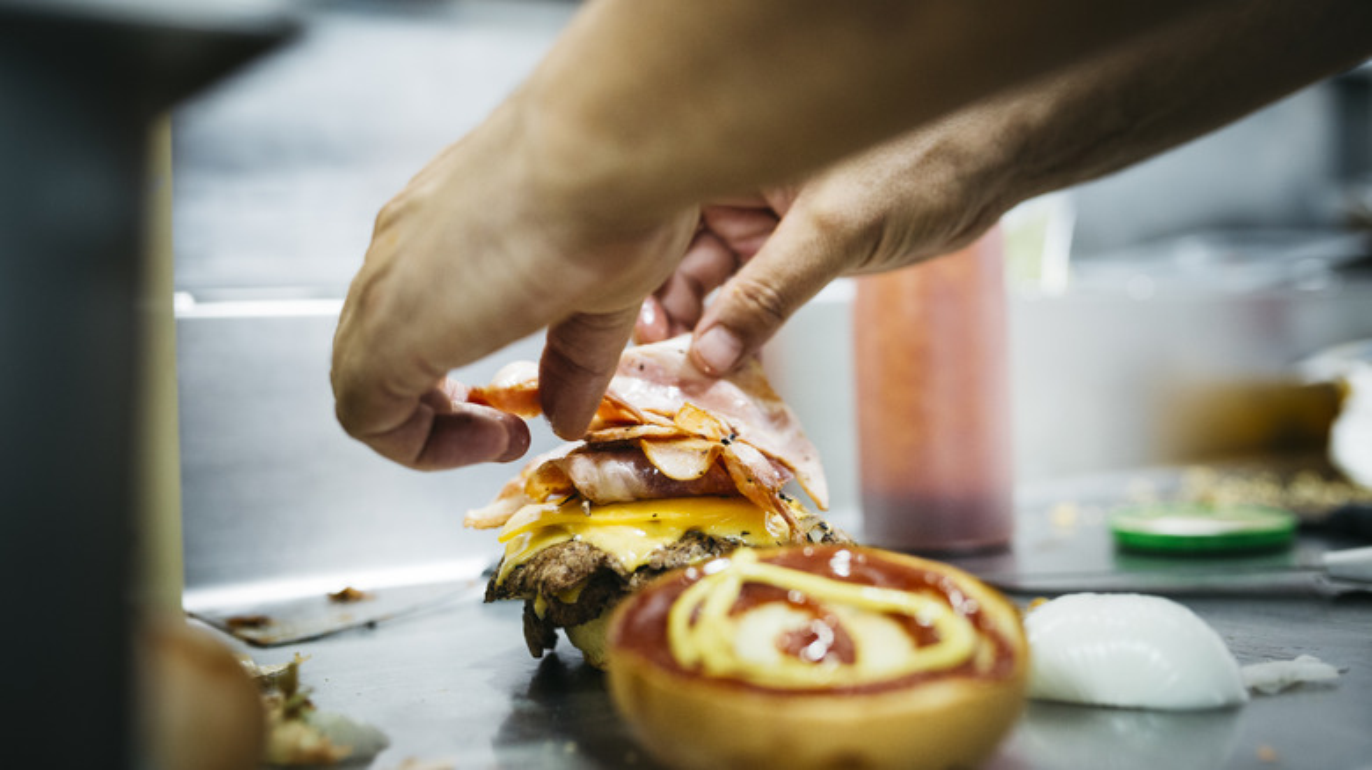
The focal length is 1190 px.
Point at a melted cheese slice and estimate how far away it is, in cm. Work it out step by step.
Position in the image: (637, 526)
Edges: (500, 533), (785, 523)
Size in pixels = √((785 - 500)² + (533 - 523)²) = 285 px
Real size ≈ 8.5 cm
Depth = focal length × real size / size in pixels = 1190 × 8.5 / 285 = 35.5 cm
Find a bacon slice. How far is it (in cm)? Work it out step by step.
Position in the image: (664, 438)
Edges: (470, 399), (808, 442)
Size in pixels = √((808 - 470)² + (442 - 399)²) = 341 px
Real size ≈ 10.4 cm
Depth = focal length × real size / size in pixels = 1190 × 10.4 / 341 = 36.3 cm
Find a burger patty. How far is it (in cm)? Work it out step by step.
Position in the image: (602, 577)
Edges: (486, 598), (834, 528)
Size in pixels = √((834 - 486)² + (598 - 528)²) = 355 px
Real size ≈ 10.0 cm
Depth = focal length × real size / size in pixels = 1190 × 10.0 / 355 = 33.5 cm
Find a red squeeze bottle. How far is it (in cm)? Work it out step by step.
Position in the image: (934, 405)
Edges: (934, 552), (938, 257)
Size in pixels = √((938 - 934)² + (552 - 257)²) = 295 px
Real size ≈ 13.6 cm
Depth = focal length × real size / size in pixels = 1190 × 13.6 / 295 = 54.9 cm
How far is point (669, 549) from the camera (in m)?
0.340
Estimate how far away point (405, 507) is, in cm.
53.3
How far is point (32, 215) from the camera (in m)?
0.169
